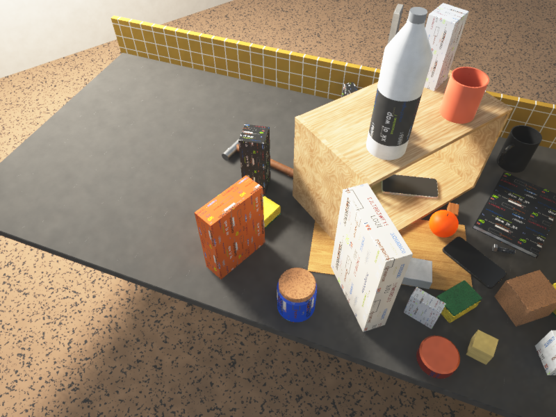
### At what distance from the camera does the point at column 532, row 275 appear? A rough figure will do.
About 104 centimeters

### Compute the depth of the cube near column 482, row 347 in camera coordinates. A rough figure will do.
About 96 centimeters

### What's the depth to the mug near column 462, row 96? A rough figure will do.
About 101 centimeters

### Depth-wise, how much farther is the point at column 258, row 178 than the box near column 418, row 273? A rough figure will do.
About 16 centimeters

### Work out whether the point at column 387, row 228 or the point at column 260, row 217 is the more distant one.
The point at column 260, row 217

